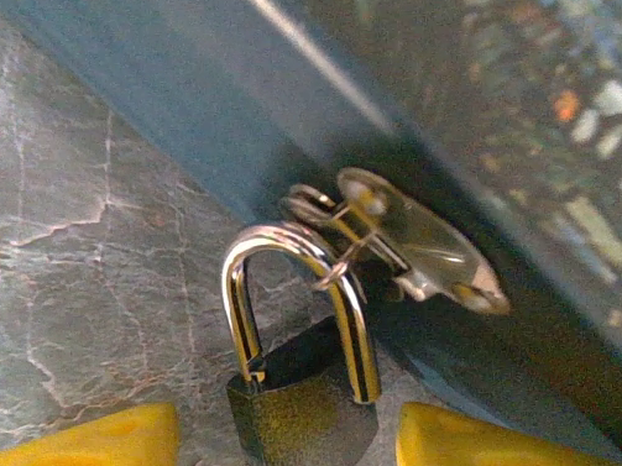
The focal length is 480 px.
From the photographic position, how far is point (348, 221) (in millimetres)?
69

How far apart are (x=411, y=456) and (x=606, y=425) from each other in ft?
0.105

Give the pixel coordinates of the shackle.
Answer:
(296,250)

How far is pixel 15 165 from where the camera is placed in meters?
0.093

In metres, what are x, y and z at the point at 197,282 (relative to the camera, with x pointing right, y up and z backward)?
(-0.025, -0.011, -0.104)

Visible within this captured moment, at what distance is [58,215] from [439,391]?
94 millimetres

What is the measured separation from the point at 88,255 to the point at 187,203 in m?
0.023

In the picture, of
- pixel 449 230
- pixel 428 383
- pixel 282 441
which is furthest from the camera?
pixel 428 383

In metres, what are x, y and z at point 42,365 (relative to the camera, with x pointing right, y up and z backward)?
(-0.053, -0.026, -0.092)

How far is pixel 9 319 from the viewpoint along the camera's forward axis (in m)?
0.090

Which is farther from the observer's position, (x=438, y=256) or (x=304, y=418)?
(x=304, y=418)

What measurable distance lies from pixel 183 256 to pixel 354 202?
5.2 centimetres

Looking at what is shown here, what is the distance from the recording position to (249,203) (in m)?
0.095

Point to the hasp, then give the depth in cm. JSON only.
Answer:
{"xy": [419, 250], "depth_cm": 6.3}

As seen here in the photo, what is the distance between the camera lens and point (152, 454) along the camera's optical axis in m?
0.076

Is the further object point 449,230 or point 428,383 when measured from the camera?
point 428,383

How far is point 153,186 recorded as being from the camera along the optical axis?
102mm

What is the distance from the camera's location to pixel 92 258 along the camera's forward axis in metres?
0.097

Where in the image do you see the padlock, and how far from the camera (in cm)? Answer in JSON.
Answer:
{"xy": [302, 415], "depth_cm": 9.0}

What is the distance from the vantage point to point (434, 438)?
0.250 feet
